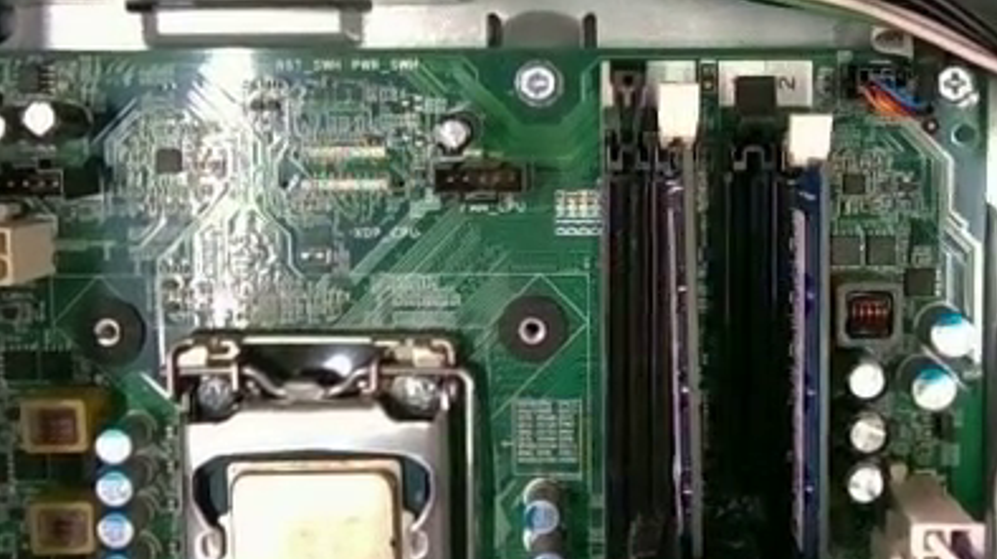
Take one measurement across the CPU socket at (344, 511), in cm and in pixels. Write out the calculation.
Physical size ≈ 5.0 cm
Edge pixels: (185, 522), (475, 503)
Apparent size = √((475 − 185)² + (522 − 503)²) = 291 px
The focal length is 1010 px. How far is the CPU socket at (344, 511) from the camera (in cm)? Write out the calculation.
Depth = focal length × physical size ÷ apparent size = 1010 × 5.0 ÷ 291 = 17.4 cm
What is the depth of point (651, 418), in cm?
16.8
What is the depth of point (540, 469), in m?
0.18
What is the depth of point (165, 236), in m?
0.18
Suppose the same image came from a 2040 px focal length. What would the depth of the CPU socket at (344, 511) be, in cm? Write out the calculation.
Depth = focal length × physical size ÷ apparent size = 2040 × 5.0 ÷ 291 = 35.1 cm
